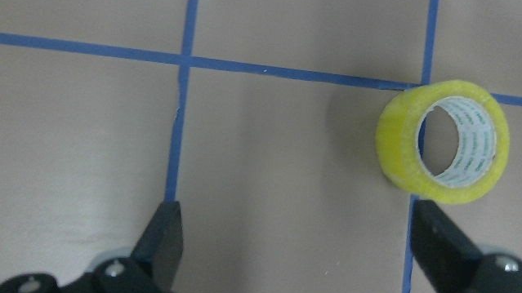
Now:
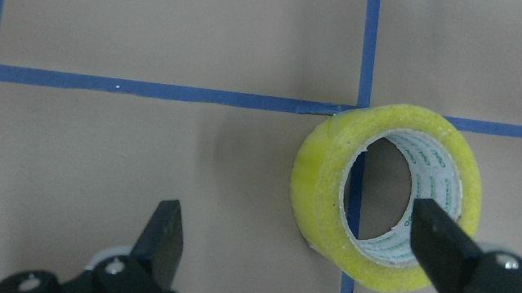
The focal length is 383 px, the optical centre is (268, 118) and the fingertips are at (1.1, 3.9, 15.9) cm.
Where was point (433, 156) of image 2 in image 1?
[476, 116]
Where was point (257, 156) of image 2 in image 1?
[353, 118]
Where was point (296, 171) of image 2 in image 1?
[380, 129]
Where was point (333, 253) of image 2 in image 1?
[411, 176]
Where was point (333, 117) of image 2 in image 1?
[404, 92]
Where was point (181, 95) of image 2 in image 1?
[304, 76]
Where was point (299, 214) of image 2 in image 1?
[382, 156]
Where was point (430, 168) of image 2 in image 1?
[473, 126]
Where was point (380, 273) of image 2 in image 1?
[441, 190]
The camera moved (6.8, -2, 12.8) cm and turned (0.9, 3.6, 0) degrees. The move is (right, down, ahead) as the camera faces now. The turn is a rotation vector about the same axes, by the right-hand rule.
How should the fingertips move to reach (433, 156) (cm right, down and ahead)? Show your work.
In image 1: (476, 116)
Lens distortion: small
Without the rotation = (476, 116) rotated by (-0.9, -3.6, 0) degrees = (446, 122)
Parallax in y = 122 − 156 = -34 px
Pixels from centre = 122 − 118 = 4 px
Depth = (focal length × move down − pixels from centre × move ahead) / parallax = (383 × (-2) − 4 × 12.8) / (-34) = (-766 − 51.2) / (-34) = -817.2 / (-34) = 24.0 cm
Right of the camera = (x − centre x) × depth / focal length = (433 − 268) × 24.0 / 383 = 10.3 cm
Down from the camera = (y − centre y) × depth / focal length = (156 − 118) × 24.0 / 383 = 2.4 cm
From the fingertips = (right, down, depth) − fingertips = (10.3, 2.4, 24.0) − (1.1, 3.9, 15.9) = (9.2, -1.5, 8.1) cm
Between the fingers? no
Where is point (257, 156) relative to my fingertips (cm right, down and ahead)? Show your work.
In image 1: (353, 118)
Lens distortion: small
Without the rotation = (353, 118) rotated by (-0.9, -3.6, 0) degrees = (328, 124)
Parallax in x = 328 − 257 = 71 px
Pixels from centre = 328 − 268 = 60 px
Depth = (focal length × move right − pixels from centre × move ahead) / parallax = (383 × 6.8 − 60 × 12.8) / 71 = (2604.4 − 768) / 71 = 1836.4 / 71 = 25.9 cm
Right of the camera = (x − centre x) × depth / focal length = (257 − 268) × 25.9 / 383 = -0.7 cm
Down from the camera = (y − centre y) × depth / focal length = (156 − 118) × 25.9 / 383 = 2.6 cm
From the fingertips = (right, down, depth) − fingertips = (-0.7, 2.6, 25.9) − (1.1, 3.9, 15.9) = (-1.8, -1.3, 10.0) cm
Between the fingers? no
